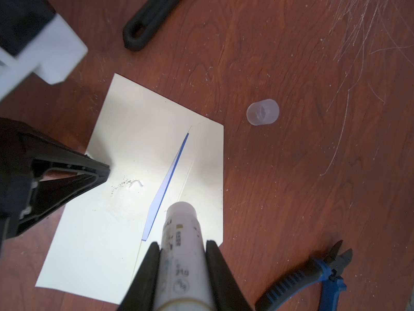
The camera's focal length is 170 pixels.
Does the gap between the lens and the glue stick near (180, 223) exceed 10 inches? Yes or no?

No

distance camera the envelope near (132, 140)

7 inches

is the letter near (167, 182) behind pixel (258, 281) depth-wise
Yes or no?

No

How far back from the lens is pixel (225, 82)?

8 inches

